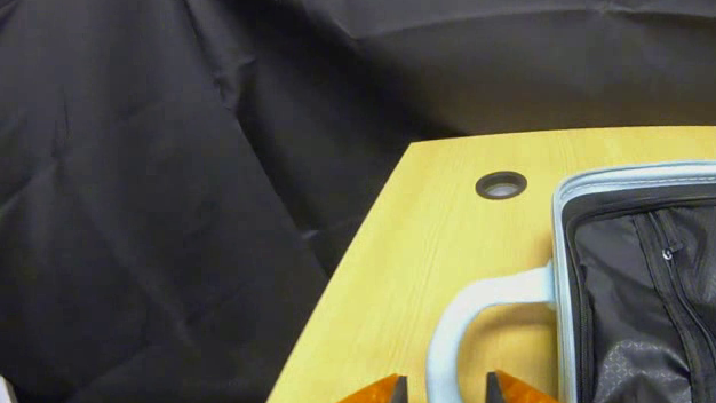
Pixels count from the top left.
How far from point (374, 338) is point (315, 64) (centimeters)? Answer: The distance is about 38.7 centimeters.
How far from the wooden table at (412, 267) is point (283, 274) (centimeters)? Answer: The distance is about 30.8 centimeters.
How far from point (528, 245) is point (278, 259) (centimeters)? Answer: The distance is about 36.8 centimeters.
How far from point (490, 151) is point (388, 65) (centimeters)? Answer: The distance is about 17.5 centimeters.
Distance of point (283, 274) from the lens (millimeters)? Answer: Roughly 517 millimeters from the viewpoint.
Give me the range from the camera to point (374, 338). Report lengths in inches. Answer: About 8.1 inches.
